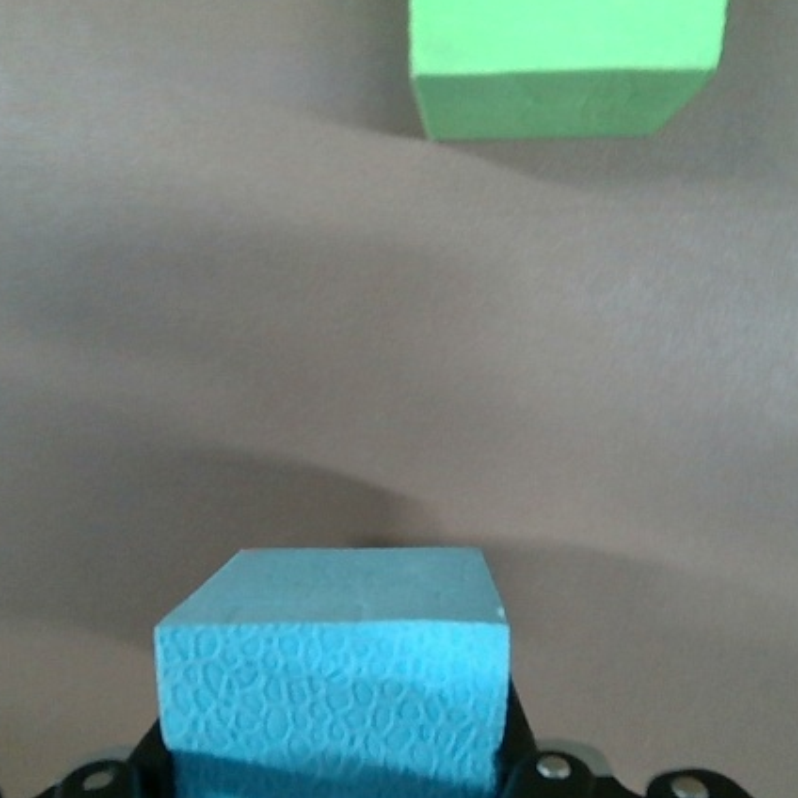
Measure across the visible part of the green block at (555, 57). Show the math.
Real size: about 5.5 cm
Edges: (413, 57), (719, 57)
Size in the image = 719 - 413 = 306 px
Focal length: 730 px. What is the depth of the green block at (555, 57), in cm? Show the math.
Depth = focal length * real size / size in the image = 730 * 5.5 / 306 = 13.1 cm
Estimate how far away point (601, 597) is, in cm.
21.5
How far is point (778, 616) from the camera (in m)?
0.212
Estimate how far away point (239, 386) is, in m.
0.214
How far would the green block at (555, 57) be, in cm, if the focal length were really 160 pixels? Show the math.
Depth = focal length * real size / size in the image = 160 * 5.5 / 306 = 2.9 cm
